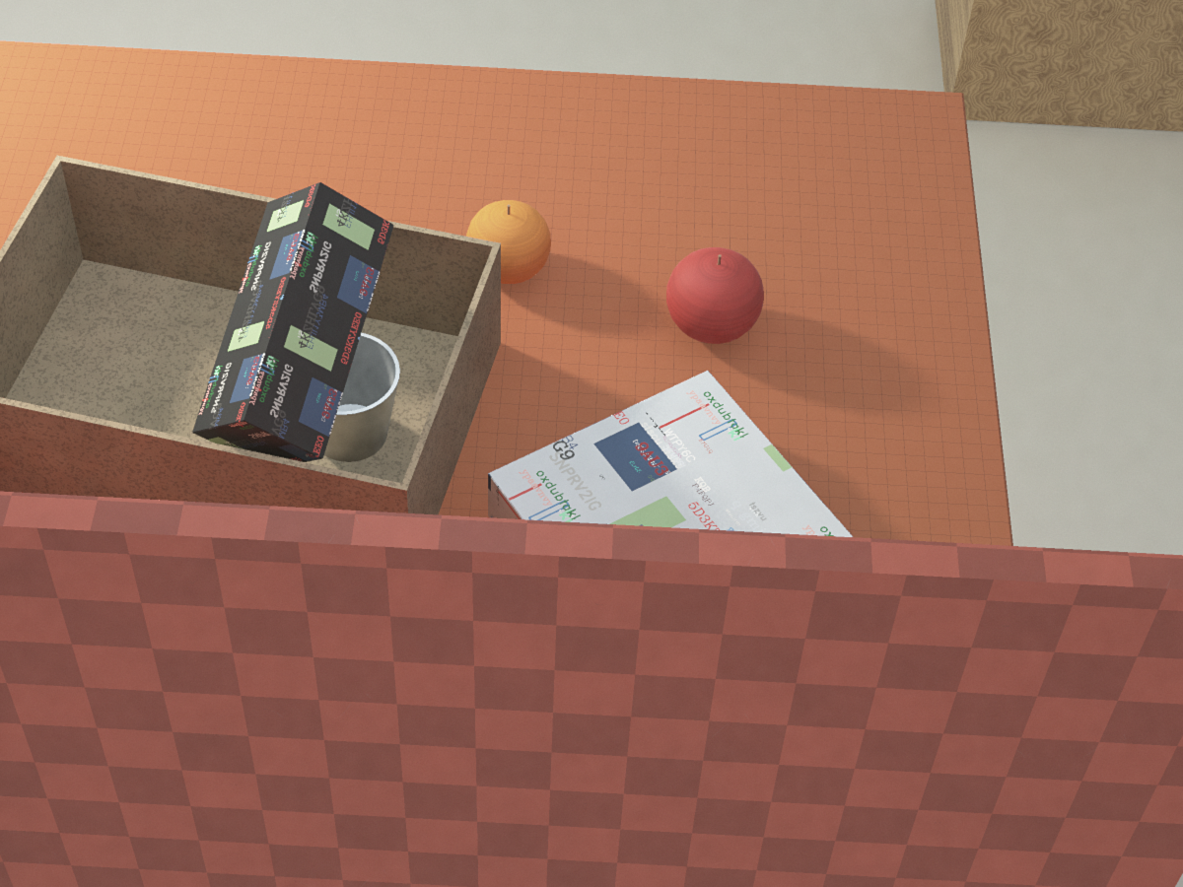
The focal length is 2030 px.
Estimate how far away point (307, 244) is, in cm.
151.7
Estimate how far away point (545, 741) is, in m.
1.071
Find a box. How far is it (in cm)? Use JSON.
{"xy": [295, 325], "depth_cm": 150.2}
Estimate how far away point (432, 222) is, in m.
1.813
